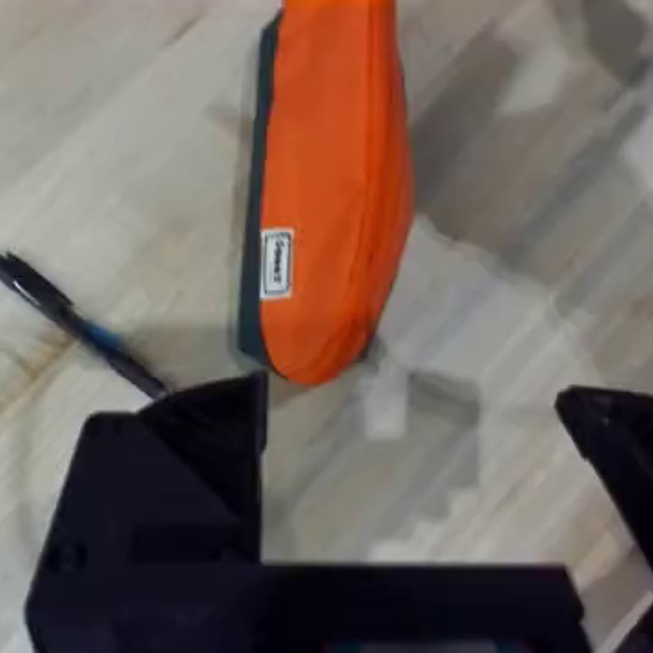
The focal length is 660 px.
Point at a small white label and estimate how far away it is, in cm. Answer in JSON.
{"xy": [278, 260], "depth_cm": 34.3}
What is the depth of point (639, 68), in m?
0.42
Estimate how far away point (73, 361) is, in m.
0.38
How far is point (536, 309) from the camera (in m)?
0.40
